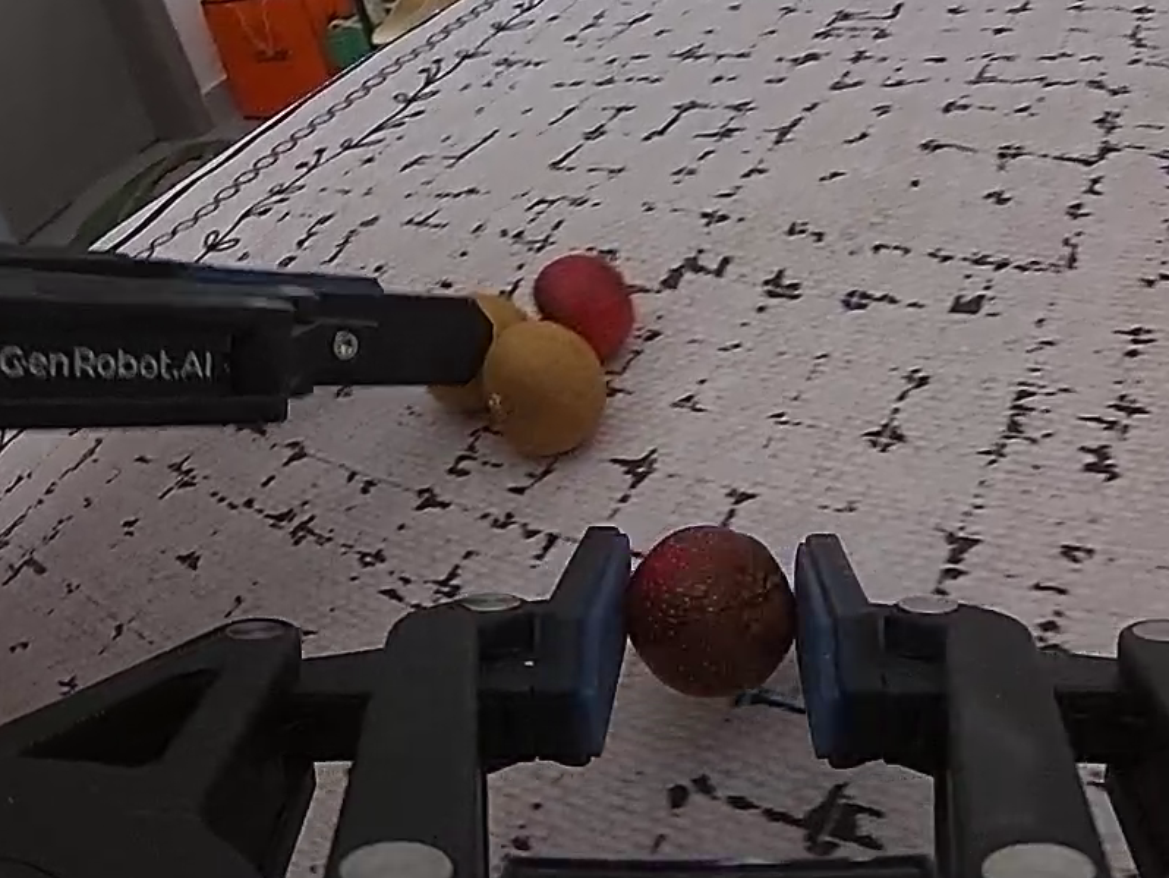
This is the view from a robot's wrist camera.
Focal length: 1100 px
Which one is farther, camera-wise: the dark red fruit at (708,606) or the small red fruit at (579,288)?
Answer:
The small red fruit
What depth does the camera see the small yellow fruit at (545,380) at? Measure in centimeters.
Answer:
22 centimeters
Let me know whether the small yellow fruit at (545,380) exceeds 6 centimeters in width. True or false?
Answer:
False
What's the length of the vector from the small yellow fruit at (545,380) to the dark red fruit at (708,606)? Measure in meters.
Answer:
0.10 meters
